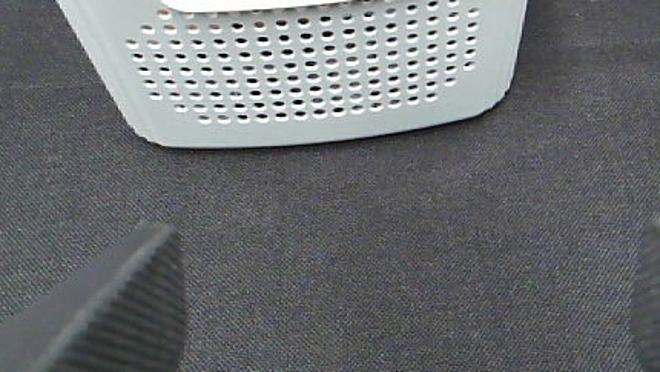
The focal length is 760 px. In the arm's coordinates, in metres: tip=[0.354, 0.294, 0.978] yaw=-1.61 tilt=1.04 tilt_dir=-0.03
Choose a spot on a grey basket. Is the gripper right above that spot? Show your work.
Grey basket: at (303, 65)
Spot straight below the gripper: below the picture
Offset right in the picture: about -0.050 m
Offset up in the picture: about 0.186 m
Picture right, in the arm's axes = (cos(yaw), sin(yaw)) = (cos(-1.61), sin(-1.61)) = (-0.039, -0.999)
Picture up, in the arm's axes = (-sin(yaw), cos(yaw)) = (0.999, -0.039)
Move = offset right * picture right + offset up * picture up = -0.050 * (-0.039, -0.999) + 0.186 * (0.999, -0.039) = (0.188, 0.043) m
New position = tip + move = (0.354, 0.294) + (0.188, 0.043) = (0.542, 0.337) m
Distance to move = sqrt(0.188^2 + 0.043^2) = 0.193 m
Lined up (within 0.02 m)? 0.193 >= 0.02, so no
